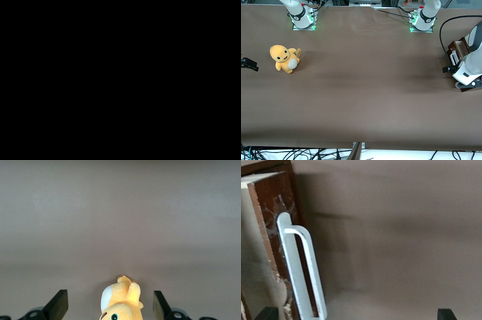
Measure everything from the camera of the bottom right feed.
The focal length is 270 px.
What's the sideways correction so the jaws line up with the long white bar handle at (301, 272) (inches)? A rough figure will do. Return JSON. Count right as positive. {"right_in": -4}
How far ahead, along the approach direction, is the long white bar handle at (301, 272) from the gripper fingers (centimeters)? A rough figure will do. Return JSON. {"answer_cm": 24}
